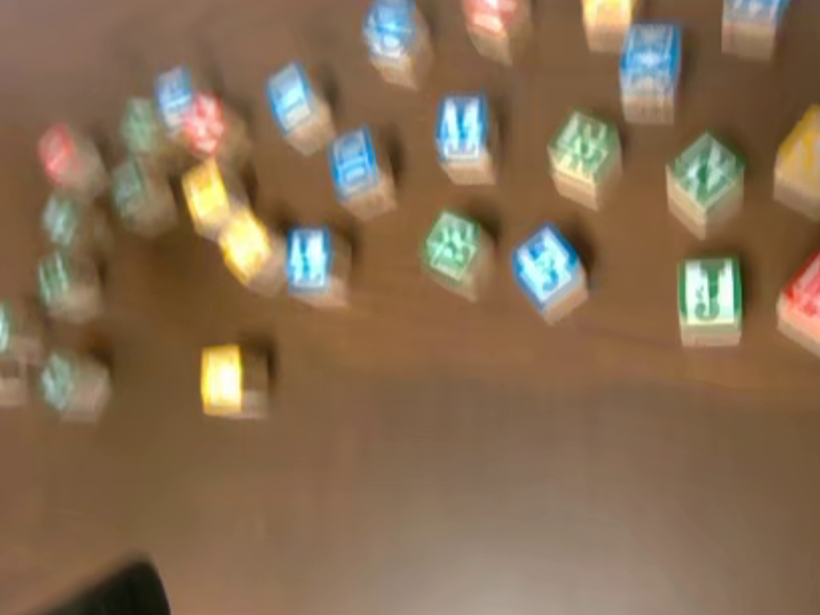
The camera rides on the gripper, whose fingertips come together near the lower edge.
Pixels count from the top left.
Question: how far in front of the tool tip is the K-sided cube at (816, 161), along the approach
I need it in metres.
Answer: 0.263 m

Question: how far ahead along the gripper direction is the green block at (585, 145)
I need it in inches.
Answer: 12.2 in

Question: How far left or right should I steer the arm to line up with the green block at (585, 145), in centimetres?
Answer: 6.0 cm right

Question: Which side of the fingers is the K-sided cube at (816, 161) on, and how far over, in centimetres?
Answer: 16.9 cm right

